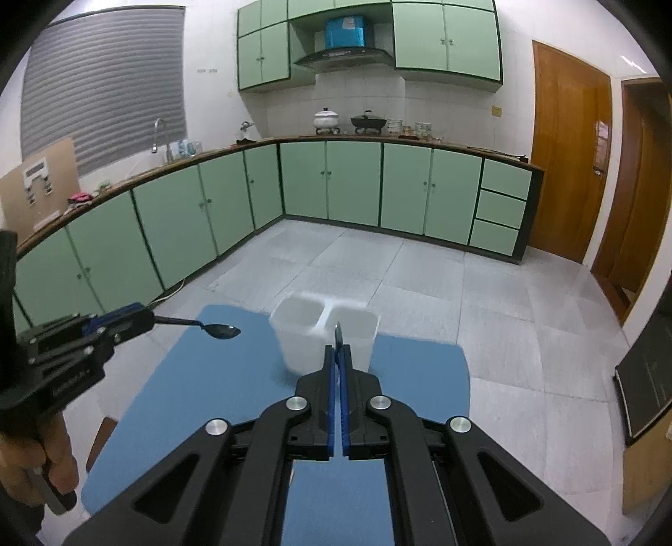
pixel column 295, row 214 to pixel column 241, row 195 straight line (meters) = 0.65
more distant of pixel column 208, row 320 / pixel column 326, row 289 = pixel column 326, row 289
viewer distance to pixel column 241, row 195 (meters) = 1.81
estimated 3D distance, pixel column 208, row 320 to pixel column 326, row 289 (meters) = 0.98
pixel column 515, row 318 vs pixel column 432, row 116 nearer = pixel column 515, row 318
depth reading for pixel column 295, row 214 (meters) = 2.36
